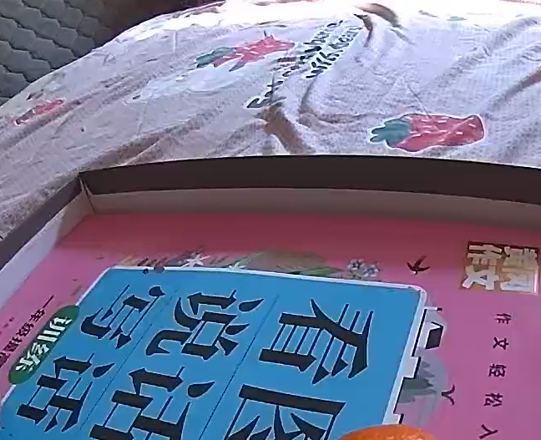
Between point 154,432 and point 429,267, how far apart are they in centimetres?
12.7

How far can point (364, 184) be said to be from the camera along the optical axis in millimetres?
248

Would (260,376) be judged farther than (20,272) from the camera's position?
No

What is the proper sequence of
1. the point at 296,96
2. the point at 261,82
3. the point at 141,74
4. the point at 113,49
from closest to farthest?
1. the point at 296,96
2. the point at 261,82
3. the point at 141,74
4. the point at 113,49

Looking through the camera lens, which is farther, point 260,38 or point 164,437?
point 260,38

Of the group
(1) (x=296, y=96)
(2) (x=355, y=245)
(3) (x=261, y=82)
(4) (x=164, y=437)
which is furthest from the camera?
(3) (x=261, y=82)

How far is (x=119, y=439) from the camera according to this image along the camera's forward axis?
0.543 ft

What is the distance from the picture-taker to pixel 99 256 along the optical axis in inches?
11.14

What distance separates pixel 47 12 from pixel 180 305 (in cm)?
96.6

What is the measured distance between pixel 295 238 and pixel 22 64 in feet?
2.907

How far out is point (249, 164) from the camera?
0.903 ft

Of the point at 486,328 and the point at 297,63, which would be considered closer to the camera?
the point at 486,328

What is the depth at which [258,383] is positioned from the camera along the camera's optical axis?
17.3 centimetres

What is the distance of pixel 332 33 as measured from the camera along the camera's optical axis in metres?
0.565

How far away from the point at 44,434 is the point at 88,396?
24 millimetres

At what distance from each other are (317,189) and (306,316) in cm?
8.2

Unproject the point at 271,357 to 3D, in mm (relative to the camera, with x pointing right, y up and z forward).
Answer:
(0, -50, 182)

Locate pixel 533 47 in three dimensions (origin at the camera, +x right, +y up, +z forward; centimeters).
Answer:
(23.5, 18.1, 43.0)

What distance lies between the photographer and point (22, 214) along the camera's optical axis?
1.157ft

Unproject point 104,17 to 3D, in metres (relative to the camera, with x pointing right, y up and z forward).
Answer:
(-0.390, 0.473, 1.069)

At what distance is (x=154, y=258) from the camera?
266 mm

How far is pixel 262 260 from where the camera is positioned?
9.34 inches

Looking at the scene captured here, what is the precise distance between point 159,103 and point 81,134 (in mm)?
81
